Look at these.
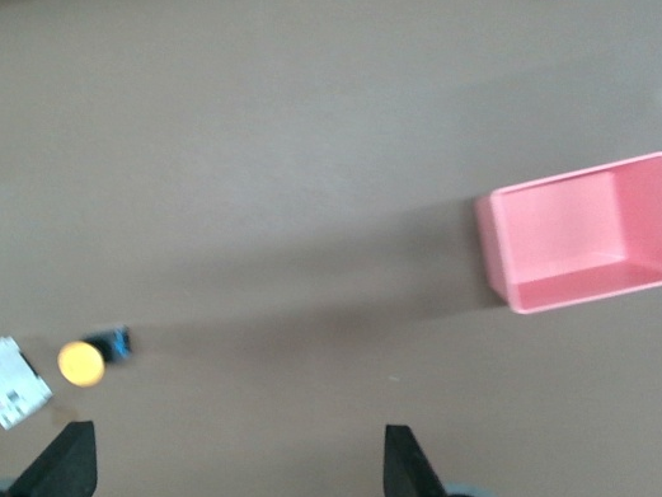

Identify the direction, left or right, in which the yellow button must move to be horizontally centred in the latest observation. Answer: right
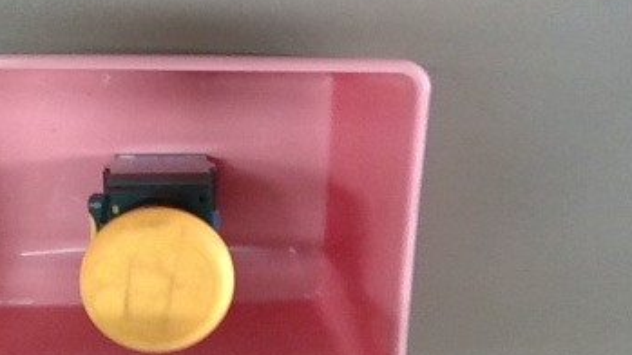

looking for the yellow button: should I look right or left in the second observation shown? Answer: left
